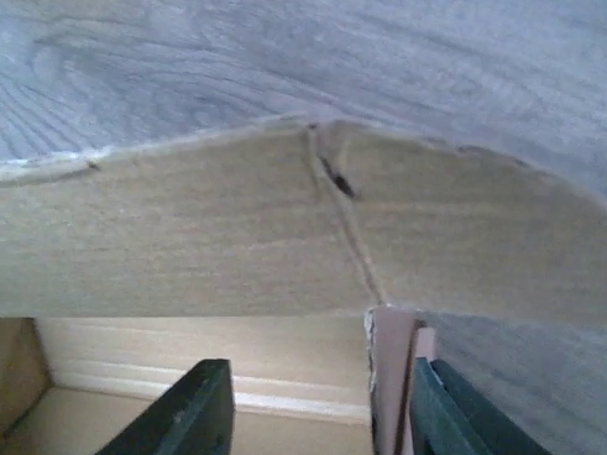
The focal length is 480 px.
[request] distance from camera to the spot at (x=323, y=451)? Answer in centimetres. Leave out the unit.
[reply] 18.5
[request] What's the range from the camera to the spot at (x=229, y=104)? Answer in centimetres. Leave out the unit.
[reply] 30.5
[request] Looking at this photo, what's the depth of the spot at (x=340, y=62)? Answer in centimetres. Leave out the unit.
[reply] 29.7
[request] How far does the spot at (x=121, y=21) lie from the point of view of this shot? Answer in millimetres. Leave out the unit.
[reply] 393
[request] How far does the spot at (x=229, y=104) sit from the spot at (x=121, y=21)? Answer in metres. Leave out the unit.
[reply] 0.163
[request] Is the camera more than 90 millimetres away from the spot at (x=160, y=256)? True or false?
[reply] false
